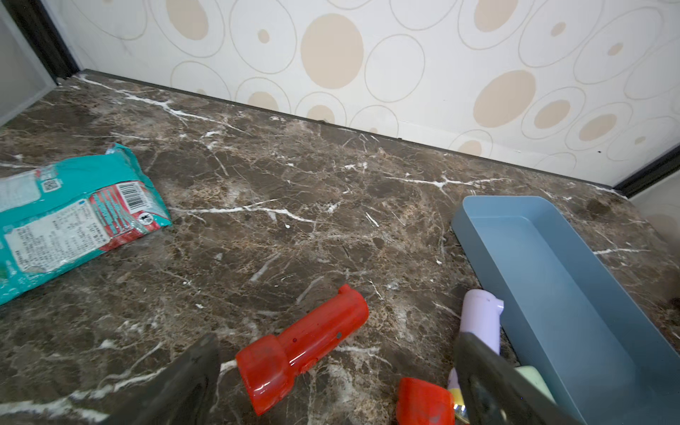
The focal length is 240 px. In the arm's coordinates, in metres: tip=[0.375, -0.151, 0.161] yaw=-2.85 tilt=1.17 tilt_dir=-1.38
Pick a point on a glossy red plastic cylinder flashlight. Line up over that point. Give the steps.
Glossy red plastic cylinder flashlight: at (275, 359)
Spot straight below the gripper: (295, 387)
Gap right in the picture ≈ -0.021 m
Gap up in the picture ≈ 0.013 m
Picture right, in the arm's axes = (cos(yaw), sin(yaw)) = (cos(-2.85), sin(-2.85)) = (-0.958, -0.287)
Picture up, in the arm's axes = (-sin(yaw), cos(yaw)) = (0.287, -0.958)
Move = gap right × picture right + gap up × picture up = -0.021 × (-0.958, -0.287) + 0.013 × (0.287, -0.958) = (0.024, -0.006) m
Target = tip + move = (0.375, -0.151) + (0.024, -0.006) = (0.399, -0.157) m
Distance to move = √(0.024² + (-0.006)²) = 0.025 m
Lined up before the move (within 0.02 m)? 0.025 ≥ 0.02, so no
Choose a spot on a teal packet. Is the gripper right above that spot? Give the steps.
Teal packet: at (81, 205)
Spot straight below the gripper: (295, 387)
Gap right in the picture ≈ -0.221 m
Gap up in the picture ≈ 0.126 m
Picture right, in the arm's axes = (cos(yaw), sin(yaw)) = (cos(-2.85), sin(-2.85)) = (-0.958, -0.287)
Picture up, in the arm's axes = (-sin(yaw), cos(yaw)) = (0.287, -0.958)
Move = gap right × picture right + gap up × picture up = -0.221 × (-0.958, -0.287) + 0.126 × (0.287, -0.958) = (0.248, -0.057) m
Target = tip + move = (0.375, -0.151) + (0.248, -0.057) = (0.623, -0.208) m
Distance to move = √(0.248² + (-0.057)²) = 0.254 m
Lined up (within 0.02 m)? 0.254 ≥ 0.02, so no
